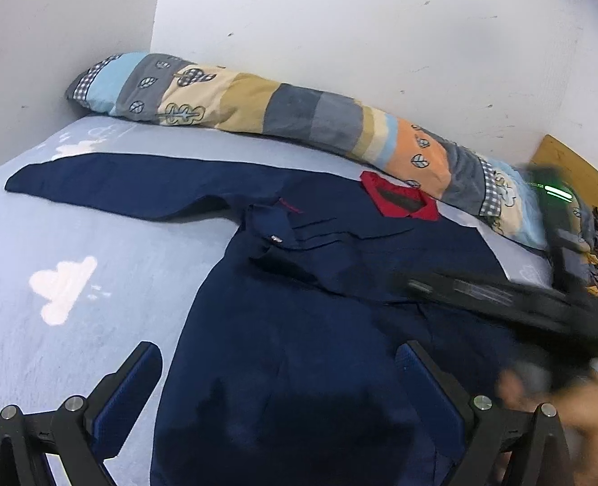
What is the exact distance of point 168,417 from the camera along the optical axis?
152 millimetres

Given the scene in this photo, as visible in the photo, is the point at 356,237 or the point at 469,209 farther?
the point at 469,209

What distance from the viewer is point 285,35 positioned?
33.72 inches

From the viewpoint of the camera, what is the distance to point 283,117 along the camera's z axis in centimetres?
58.3

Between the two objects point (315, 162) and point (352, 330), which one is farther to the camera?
point (315, 162)

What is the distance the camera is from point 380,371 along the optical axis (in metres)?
0.23

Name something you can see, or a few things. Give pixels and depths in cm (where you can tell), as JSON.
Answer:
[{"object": "red collar", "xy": [400, 200], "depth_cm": 52.8}, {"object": "bed sheet", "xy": [22, 261]}, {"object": "long patchwork pillow", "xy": [283, 108], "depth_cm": 57.8}, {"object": "white wall", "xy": [337, 36], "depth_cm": 85.2}]

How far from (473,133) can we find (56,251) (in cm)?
148.9

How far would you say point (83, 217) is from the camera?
29.7cm

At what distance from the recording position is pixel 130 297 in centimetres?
23.4

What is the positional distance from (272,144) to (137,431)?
60.8 cm

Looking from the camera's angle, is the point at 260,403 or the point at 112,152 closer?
the point at 260,403

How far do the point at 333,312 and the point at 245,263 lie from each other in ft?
0.34

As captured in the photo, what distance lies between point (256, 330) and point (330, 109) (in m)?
0.55

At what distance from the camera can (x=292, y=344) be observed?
22.6 cm

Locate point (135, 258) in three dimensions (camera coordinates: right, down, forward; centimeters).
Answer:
(-18.6, 1.5, 27.3)

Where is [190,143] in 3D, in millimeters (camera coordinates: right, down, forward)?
(-232, -220, 535)

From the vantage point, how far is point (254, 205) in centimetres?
35.7
